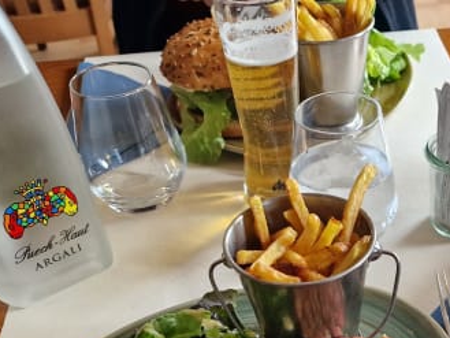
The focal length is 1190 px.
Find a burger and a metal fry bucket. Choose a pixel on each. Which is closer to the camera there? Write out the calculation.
Burger: at (200, 91), depth ≈ 91.5 cm
Metal fry bucket: at (305, 299), depth ≈ 70.3 cm
Compare the depths: 70.3 < 91.5
Closer to the camera: metal fry bucket
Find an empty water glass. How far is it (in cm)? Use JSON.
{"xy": [126, 136], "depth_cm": 86.1}
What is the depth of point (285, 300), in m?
0.705
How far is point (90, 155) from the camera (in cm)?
87.4
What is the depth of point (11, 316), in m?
0.823
